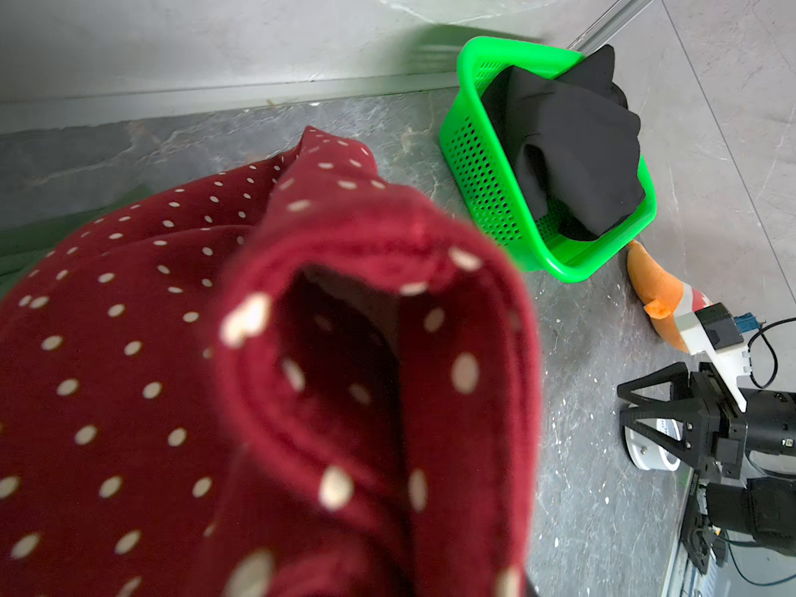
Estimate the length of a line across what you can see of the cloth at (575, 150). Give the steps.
Physical span ≈ 18.1 cm
Endpoints: (549, 80), (606, 231)
Apparent span = √((606 − 549)² + (231 − 80)²) = 161 px
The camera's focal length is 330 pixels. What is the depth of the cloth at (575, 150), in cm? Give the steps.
Depth = focal length × physical span ÷ apparent span = 330 × 18.1 ÷ 161 = 37.1 cm
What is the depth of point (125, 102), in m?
0.232
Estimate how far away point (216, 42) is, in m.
0.241
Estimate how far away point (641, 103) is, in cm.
65.5
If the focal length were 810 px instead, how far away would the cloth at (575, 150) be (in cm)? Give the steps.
Depth = focal length × physical span ÷ apparent span = 810 × 18.1 ÷ 161 = 91.1 cm
